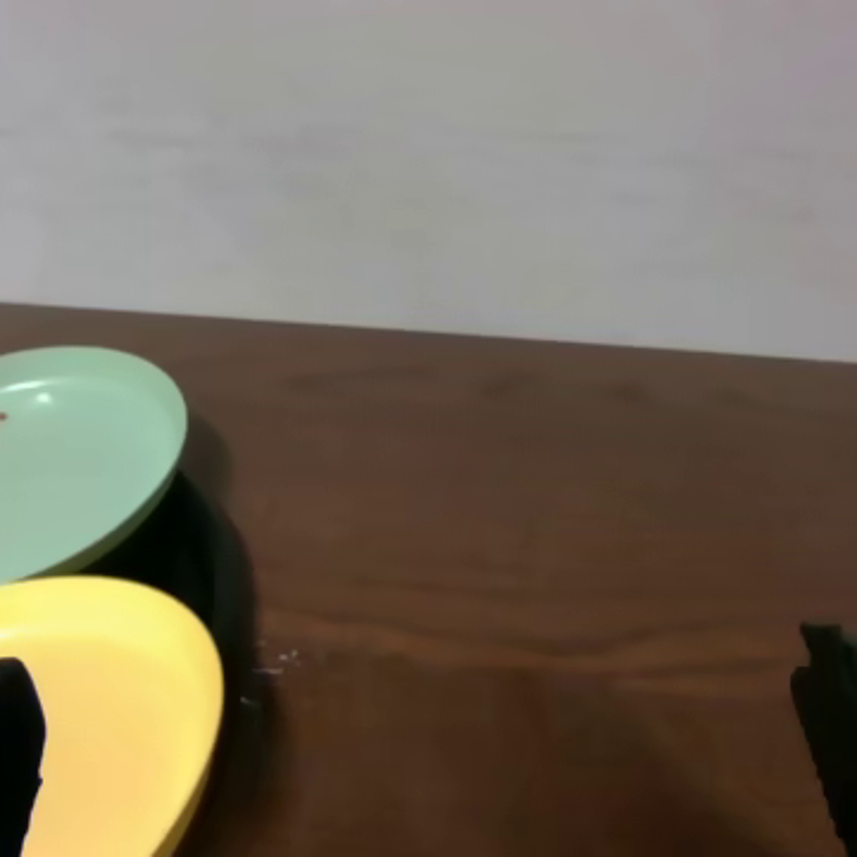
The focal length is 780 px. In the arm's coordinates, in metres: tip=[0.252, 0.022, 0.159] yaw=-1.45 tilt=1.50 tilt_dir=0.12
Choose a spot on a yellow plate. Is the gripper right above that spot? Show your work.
Yellow plate: at (96, 679)
Spot straight below the gripper: below the picture
Gap right in the picture ≈ -0.112 m
Gap up in the picture ≈ 0.141 m
Picture right, in the arm's axes = (cos(yaw), sin(yaw)) = (cos(-1.45), sin(-1.45)) = (0.121, -0.993)
Picture up, in the arm's axes = (-sin(yaw), cos(yaw)) = (0.993, 0.121)
Move = gap right × picture right + gap up × picture up = -0.112 × (0.121, -0.993) + 0.141 × (0.993, 0.121) = (0.126, 0.128) m
New position = tip + move = (0.252, 0.022) + (0.126, 0.128) = (0.378, 0.150) m
Distance to move = √(0.126² + 0.128²) = 0.180 m
Lined up (within 0.02 m)? 0.180 ≥ 0.02, so no
